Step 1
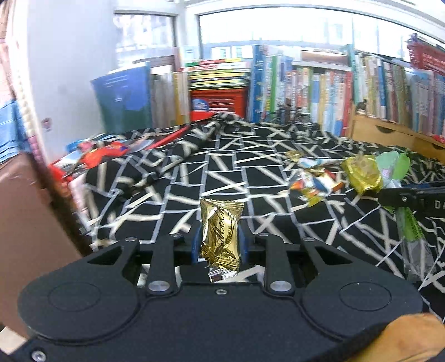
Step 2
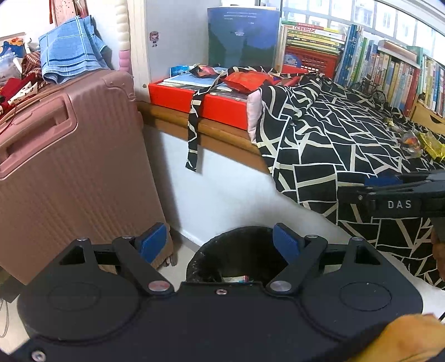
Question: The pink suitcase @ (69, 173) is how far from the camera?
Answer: around 32.4 cm

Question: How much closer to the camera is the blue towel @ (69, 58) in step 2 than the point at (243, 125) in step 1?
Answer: 29.9 cm

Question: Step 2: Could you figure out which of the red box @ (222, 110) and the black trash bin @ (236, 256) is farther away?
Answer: the black trash bin

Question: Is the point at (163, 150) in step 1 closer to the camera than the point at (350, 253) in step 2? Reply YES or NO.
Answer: NO

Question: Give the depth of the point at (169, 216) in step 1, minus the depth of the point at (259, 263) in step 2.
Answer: -23.0 cm

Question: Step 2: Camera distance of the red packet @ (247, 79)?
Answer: around 38.1 cm

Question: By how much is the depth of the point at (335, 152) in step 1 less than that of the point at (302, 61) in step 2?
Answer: 17.1 cm

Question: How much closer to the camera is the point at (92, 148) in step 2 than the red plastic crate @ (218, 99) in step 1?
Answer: 36.3 cm

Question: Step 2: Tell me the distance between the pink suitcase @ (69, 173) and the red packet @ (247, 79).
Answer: around 39.6 cm

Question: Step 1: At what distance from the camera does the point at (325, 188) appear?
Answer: around 32.2 cm

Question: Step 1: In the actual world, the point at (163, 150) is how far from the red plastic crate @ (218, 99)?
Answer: around 34.0 cm

